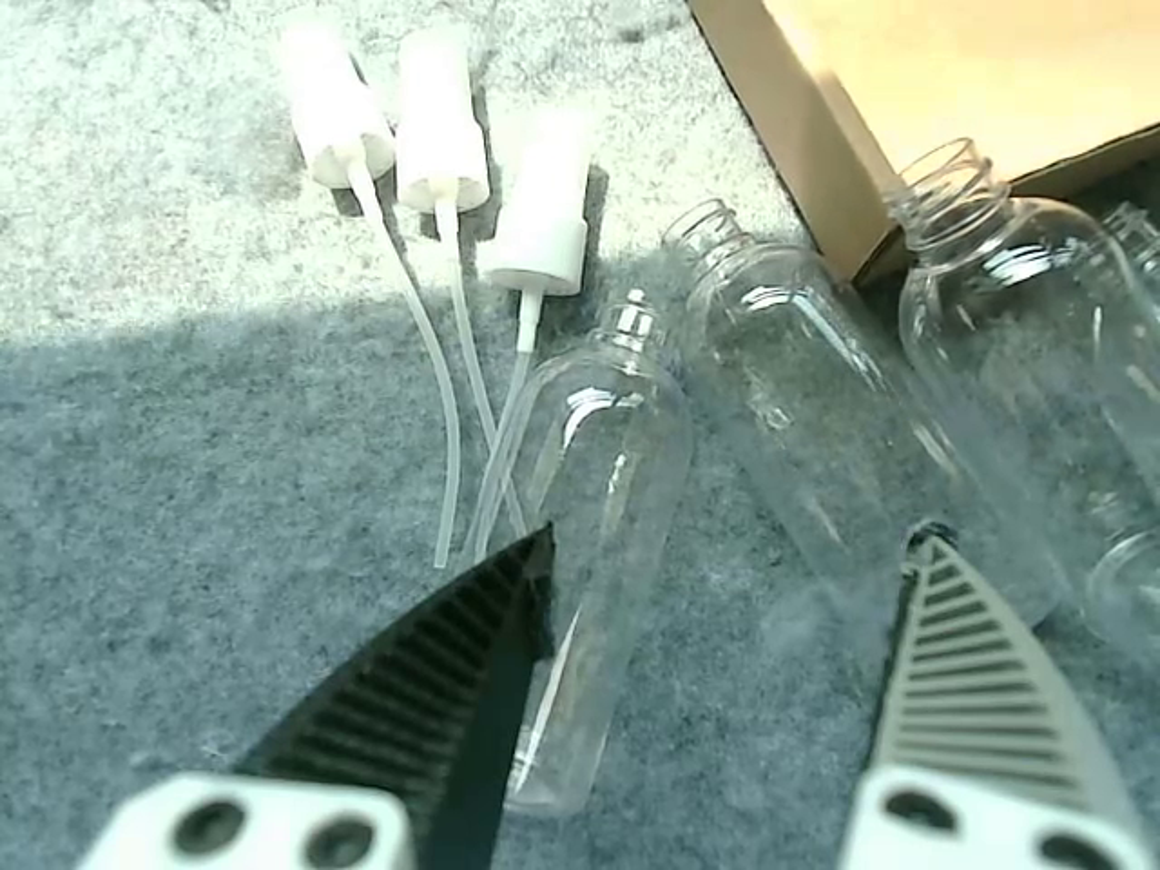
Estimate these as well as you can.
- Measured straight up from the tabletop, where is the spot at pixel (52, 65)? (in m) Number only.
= 0.000
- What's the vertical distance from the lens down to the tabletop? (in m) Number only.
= 0.204
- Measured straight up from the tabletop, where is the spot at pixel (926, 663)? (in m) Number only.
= 0.099
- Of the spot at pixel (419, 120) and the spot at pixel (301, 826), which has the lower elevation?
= spot at pixel (419, 120)
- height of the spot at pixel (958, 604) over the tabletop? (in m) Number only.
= 0.091
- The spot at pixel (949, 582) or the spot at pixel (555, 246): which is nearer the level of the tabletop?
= spot at pixel (555, 246)
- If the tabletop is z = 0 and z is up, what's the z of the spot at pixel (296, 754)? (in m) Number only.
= 0.117
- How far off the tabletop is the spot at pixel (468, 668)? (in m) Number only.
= 0.100
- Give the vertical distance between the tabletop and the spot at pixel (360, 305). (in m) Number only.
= 0.000
